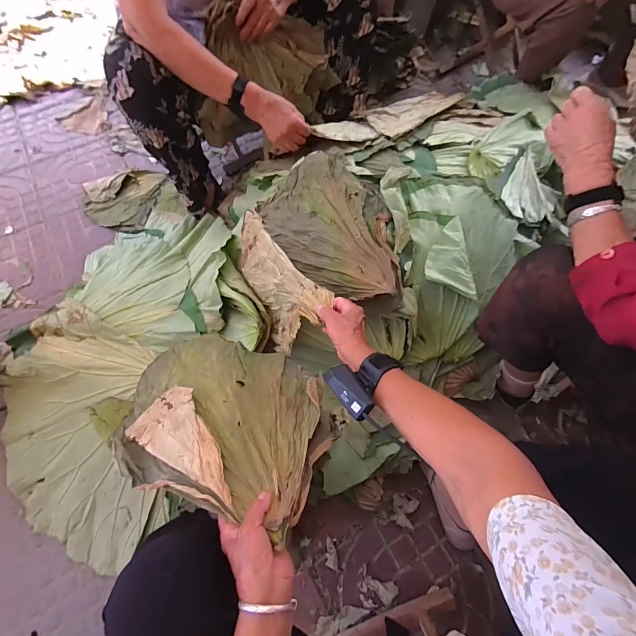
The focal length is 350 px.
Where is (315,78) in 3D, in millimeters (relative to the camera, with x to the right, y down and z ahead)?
(-7, -612, 899)

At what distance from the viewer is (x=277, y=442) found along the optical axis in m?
0.482

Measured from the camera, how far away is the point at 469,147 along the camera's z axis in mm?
860

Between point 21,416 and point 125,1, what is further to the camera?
point 21,416

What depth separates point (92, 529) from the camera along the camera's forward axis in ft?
2.457

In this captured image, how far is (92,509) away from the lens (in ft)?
2.483

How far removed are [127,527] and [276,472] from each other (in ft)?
1.686

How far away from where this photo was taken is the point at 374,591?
69.9cm

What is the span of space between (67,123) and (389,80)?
127.2 cm

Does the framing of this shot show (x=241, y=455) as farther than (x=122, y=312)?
No

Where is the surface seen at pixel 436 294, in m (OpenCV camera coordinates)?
(0.255, -0.051, 0.754)

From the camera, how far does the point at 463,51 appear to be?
1.373 m

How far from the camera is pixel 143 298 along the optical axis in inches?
33.74

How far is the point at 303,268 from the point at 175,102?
0.461 metres

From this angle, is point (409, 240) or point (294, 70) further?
point (294, 70)

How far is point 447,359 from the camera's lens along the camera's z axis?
0.797m

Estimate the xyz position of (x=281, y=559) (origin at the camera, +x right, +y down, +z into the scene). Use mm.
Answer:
(-38, 252, 367)

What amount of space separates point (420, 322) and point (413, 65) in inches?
46.76

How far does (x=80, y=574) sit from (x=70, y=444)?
0.265 metres

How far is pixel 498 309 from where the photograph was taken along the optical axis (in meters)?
0.609

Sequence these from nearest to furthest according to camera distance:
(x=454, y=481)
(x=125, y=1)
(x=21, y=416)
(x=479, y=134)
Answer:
(x=454, y=481) → (x=125, y=1) → (x=21, y=416) → (x=479, y=134)

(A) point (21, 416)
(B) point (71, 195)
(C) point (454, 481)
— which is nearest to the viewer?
(C) point (454, 481)

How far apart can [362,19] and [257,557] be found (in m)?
1.112
